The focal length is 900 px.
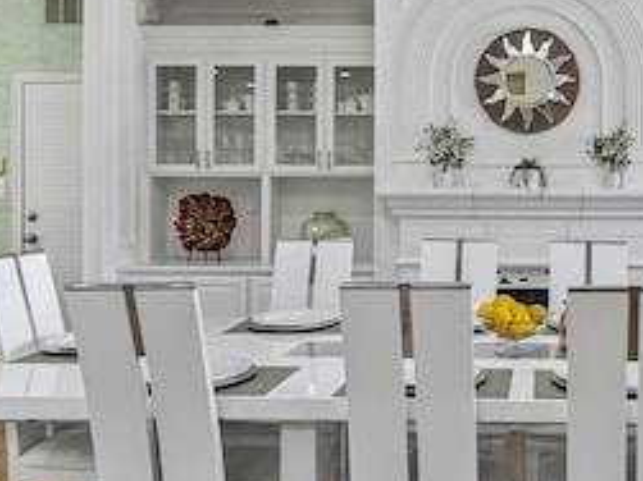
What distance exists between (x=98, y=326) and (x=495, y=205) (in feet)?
9.61

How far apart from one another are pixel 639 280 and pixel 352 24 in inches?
94.8

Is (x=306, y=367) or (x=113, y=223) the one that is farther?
(x=113, y=223)

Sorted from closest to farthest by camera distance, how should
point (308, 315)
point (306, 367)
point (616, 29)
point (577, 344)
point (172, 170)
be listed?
point (577, 344), point (306, 367), point (308, 315), point (616, 29), point (172, 170)

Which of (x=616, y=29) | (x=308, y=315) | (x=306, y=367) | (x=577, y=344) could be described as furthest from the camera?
(x=616, y=29)

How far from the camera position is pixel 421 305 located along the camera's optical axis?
78.4 inches

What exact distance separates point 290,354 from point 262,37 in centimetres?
302

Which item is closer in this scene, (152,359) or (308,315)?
(152,359)

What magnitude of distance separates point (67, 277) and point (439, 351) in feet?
15.5

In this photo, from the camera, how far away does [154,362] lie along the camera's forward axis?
7.42 ft

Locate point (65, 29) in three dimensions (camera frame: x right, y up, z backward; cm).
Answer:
(-160, 137, -618)

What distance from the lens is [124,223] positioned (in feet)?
18.0

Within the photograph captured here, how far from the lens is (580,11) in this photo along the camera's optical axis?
4649 mm

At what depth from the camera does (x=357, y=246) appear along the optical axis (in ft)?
19.0

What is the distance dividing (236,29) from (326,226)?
50.4 inches

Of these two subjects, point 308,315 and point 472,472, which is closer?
point 472,472

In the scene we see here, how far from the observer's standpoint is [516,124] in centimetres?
482

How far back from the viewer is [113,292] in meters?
2.23

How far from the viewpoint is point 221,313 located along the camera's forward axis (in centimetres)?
533

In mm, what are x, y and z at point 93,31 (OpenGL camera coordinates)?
(-1208, 1149, -5219)

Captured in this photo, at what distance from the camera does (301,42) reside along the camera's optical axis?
542 cm

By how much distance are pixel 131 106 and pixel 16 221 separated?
137 centimetres

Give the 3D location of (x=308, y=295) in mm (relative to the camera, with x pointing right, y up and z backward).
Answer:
(-37, -219, -3818)
